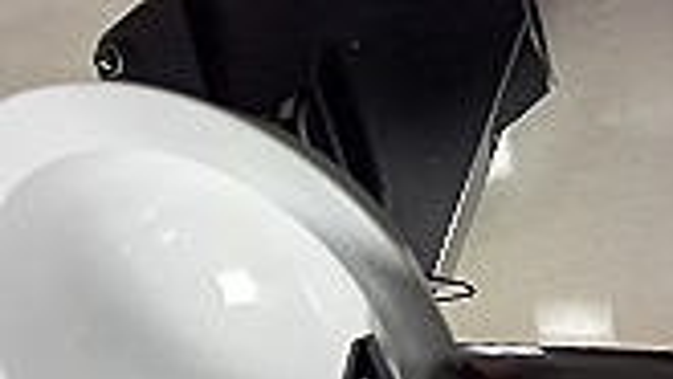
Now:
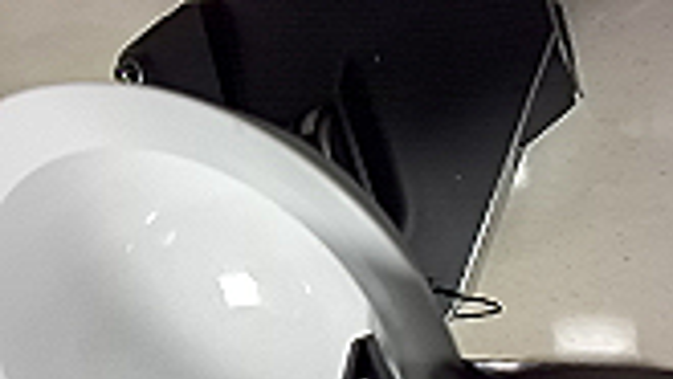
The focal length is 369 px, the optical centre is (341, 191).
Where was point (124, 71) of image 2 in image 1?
[104, 58]
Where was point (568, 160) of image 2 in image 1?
[546, 148]
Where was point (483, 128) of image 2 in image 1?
[457, 114]
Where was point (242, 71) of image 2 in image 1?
[223, 57]
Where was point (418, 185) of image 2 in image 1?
[395, 171]
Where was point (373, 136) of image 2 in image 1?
[351, 122]
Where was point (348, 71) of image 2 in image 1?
[327, 57]
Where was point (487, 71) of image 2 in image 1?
[461, 58]
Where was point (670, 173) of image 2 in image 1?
[642, 160]
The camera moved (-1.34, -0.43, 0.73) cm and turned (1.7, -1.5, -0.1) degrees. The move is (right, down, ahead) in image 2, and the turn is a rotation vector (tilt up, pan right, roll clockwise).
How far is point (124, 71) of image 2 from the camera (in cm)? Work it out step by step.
In image 1: (104, 58)
Lens distortion: small
Without the rotation = (104, 58) rotated by (-1.7, 1.5, 0.1) degrees = (120, 72)
Shift in x = 120 - 124 = -4 px, too small to triangulate
Depth by eye ~ 59.5 cm
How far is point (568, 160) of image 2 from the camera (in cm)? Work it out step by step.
In image 1: (546, 148)
Lens distortion: small
Without the rotation = (546, 148) rotated by (-1.7, 1.5, 0.1) degrees = (558, 159)
Shift in x = 558 - 568 = -10 px
Pixels from centre = 558 - 341 = 217 px
Depth = (focal length * move right - pixels from centre * move ahead) / shift = (369 * (-1.34) - 217 * 0.73) / (-10) = (-494.46 - 158.41) / (-10) = -652.87 / (-10) = 65.3 cm
